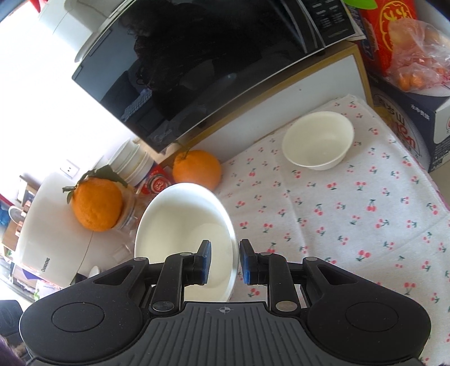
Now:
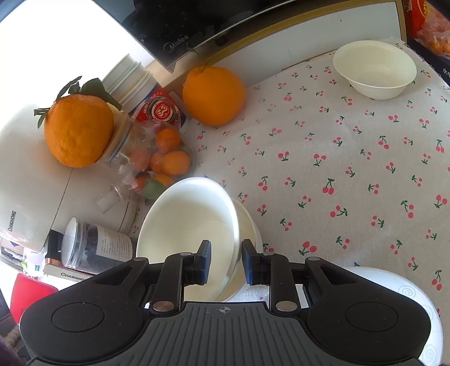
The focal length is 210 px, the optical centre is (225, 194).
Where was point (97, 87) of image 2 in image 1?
[107, 172]
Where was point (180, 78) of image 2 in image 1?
[171, 157]
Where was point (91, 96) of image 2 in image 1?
[104, 180]
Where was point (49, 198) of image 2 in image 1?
[76, 251]
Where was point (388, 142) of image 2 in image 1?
[323, 209]
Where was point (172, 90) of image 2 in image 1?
[166, 165]
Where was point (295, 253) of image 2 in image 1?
[246, 295]
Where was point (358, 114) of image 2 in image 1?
[302, 186]
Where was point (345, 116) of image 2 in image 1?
[291, 190]
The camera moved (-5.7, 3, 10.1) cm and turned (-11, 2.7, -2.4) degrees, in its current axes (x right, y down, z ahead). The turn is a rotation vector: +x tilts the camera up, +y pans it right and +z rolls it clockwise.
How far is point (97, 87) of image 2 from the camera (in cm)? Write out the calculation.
Same point in image 1: (107, 172)
Lens distortion: too large to triangulate
Depth by eye: about 22.3 cm
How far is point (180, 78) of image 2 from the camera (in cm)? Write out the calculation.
Same point in image 1: (171, 157)
Lens distortion: too large to triangulate
Depth by eye: about 33.6 cm
